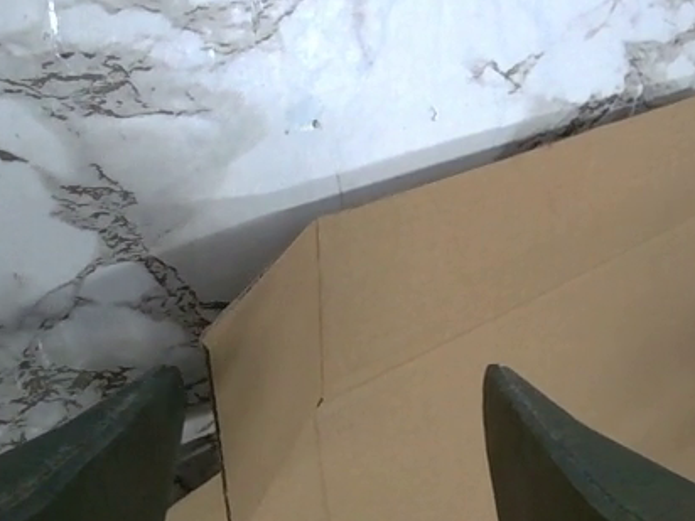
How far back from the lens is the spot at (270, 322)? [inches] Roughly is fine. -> I'd say 7 in.
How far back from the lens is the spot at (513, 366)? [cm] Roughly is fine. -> About 28 cm.
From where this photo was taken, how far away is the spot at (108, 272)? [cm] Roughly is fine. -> It's 17 cm away.
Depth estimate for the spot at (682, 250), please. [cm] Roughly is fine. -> I'd estimate 33 cm.
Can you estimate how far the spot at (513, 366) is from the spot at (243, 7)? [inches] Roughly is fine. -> 7 in or so.
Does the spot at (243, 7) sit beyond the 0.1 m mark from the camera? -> Yep
